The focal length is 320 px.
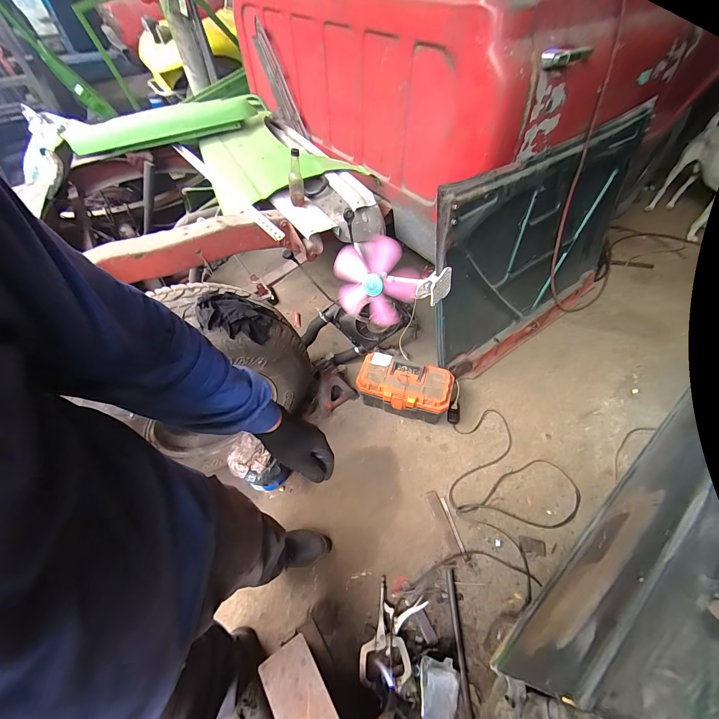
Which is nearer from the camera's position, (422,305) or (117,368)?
(117,368)

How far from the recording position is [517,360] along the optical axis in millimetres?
1666

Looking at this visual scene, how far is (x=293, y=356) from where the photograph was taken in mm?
1127

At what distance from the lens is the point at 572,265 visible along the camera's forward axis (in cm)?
177.3

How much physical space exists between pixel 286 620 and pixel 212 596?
769 millimetres

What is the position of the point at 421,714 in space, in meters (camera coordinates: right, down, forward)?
(0.178, 1.015, 0.920)

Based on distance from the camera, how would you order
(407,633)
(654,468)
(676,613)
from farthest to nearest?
(407,633) > (654,468) > (676,613)

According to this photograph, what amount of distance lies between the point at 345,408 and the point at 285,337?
562 mm

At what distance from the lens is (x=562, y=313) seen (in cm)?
182.9

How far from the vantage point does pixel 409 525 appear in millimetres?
1204

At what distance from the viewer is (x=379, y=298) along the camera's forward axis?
138.7cm

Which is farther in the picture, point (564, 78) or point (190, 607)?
point (564, 78)

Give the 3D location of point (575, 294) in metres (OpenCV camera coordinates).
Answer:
(1.247, -0.378, 1.860)

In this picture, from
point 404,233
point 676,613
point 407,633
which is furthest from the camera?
point 404,233

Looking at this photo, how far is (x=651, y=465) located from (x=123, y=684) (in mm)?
871

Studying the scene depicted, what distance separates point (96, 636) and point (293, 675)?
833 mm

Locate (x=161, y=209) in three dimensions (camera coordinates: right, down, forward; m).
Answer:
(-1.196, -0.904, 1.940)

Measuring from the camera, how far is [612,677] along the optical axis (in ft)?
0.994

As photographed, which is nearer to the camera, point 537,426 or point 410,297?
point 410,297

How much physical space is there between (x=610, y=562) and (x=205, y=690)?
0.763 meters

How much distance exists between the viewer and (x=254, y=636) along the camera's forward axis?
40.92 inches

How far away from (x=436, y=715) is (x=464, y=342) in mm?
1255

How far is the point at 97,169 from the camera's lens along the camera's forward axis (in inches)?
60.01
